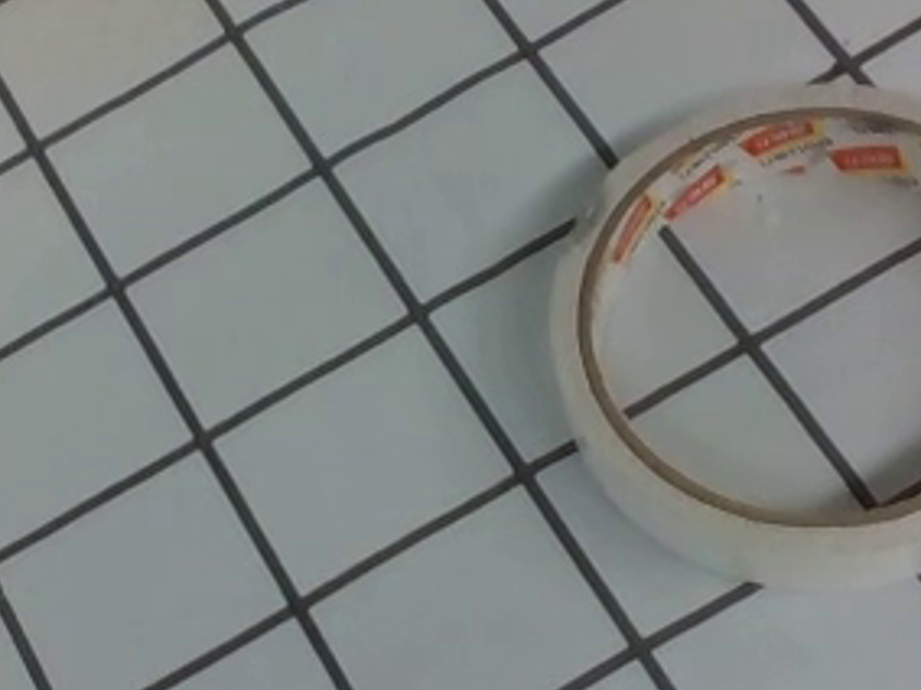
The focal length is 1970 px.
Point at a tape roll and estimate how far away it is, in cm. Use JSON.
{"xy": [867, 135], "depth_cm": 35.7}
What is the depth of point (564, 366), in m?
0.349
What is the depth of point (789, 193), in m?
0.372
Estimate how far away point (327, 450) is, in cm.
37.0
